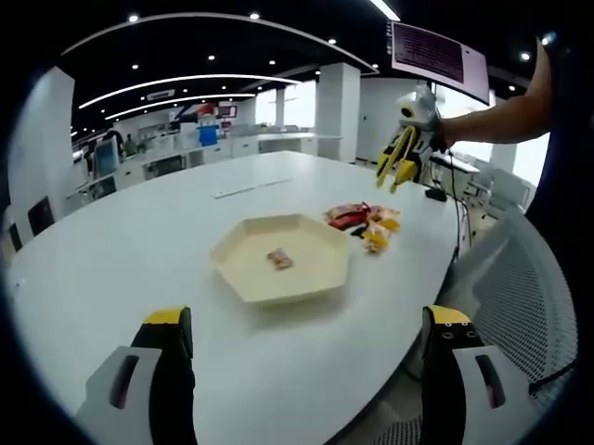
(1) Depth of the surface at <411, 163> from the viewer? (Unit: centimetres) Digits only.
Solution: 29.2
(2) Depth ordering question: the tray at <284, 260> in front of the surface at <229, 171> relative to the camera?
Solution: Yes
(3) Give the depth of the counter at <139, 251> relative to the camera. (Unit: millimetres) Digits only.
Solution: 297
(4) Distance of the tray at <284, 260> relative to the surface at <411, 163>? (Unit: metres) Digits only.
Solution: 0.268
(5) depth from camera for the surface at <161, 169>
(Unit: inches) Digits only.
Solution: 99.8
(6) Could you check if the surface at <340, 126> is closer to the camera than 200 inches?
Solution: Yes
